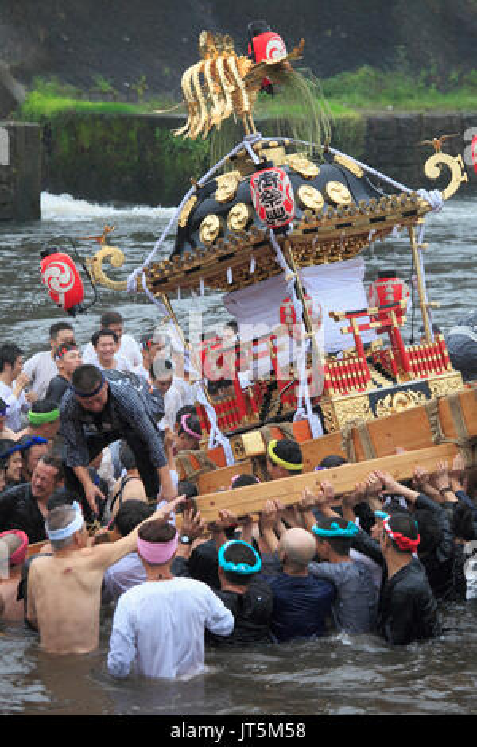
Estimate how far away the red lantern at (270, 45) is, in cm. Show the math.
Edges: (248, 47), (286, 47)
Actual size ≈ 27.9 cm
Apparent size = 286 - 248 = 38 px
Focal length ≈ 2270 px
Distance = focal length · actual size / apparent size = 2270 · 27.9 / 38 = 1666.7 cm
